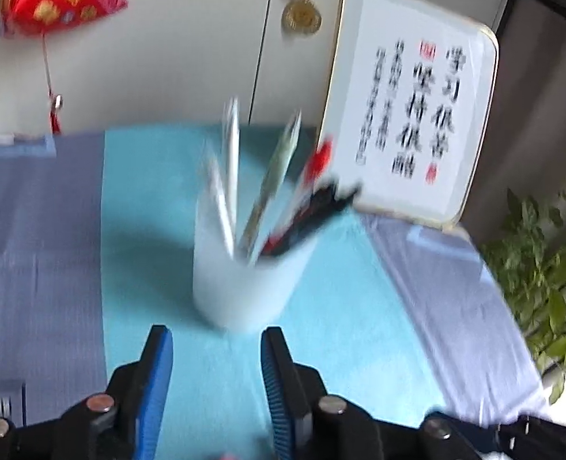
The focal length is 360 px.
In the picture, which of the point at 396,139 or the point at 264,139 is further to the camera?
the point at 264,139

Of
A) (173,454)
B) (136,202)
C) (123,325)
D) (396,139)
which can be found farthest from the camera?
(396,139)

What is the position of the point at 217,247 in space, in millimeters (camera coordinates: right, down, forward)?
(-37, 10, 198)

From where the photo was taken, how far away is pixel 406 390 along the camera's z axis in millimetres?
251

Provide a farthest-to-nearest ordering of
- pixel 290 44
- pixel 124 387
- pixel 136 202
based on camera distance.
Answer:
pixel 290 44 → pixel 136 202 → pixel 124 387

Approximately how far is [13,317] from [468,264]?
0.449 meters

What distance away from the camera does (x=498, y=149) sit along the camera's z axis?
0.751m

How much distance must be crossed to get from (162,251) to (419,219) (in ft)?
0.919

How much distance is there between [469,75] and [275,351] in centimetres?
37.3

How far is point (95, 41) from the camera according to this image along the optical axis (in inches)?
17.90

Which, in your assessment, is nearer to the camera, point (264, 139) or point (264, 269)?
point (264, 269)

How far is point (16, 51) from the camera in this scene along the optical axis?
0.405 m

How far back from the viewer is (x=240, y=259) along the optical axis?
0.629 ft

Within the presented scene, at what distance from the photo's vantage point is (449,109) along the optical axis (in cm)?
34.1

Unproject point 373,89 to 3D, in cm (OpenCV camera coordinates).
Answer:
(9.5, -14.1, 33.0)

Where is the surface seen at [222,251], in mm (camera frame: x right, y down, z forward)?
(-34, 12, 197)

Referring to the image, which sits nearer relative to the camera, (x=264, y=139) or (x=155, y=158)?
(x=155, y=158)

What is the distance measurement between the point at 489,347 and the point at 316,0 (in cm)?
56.4

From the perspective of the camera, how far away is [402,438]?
0.224 feet

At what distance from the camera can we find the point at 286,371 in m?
0.091

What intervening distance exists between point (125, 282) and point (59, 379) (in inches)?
3.69

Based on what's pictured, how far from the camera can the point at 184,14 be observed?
476 mm

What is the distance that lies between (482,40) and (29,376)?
1.737ft
